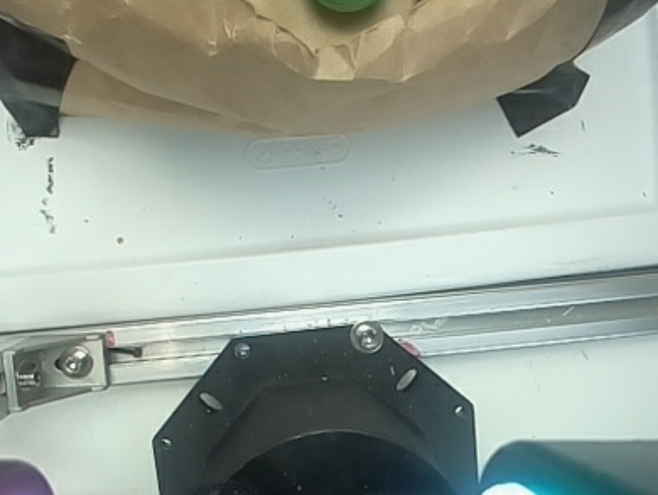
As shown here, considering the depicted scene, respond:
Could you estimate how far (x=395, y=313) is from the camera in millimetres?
286

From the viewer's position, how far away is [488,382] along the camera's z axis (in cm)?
29.0

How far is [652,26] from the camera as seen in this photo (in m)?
0.306

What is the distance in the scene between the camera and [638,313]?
305mm

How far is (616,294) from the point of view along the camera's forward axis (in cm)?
30.4

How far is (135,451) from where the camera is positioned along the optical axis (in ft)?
0.910

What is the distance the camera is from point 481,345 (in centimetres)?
29.1

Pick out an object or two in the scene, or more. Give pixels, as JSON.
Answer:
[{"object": "metal rail", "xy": [189, 342]}]

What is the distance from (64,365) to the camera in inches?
10.35
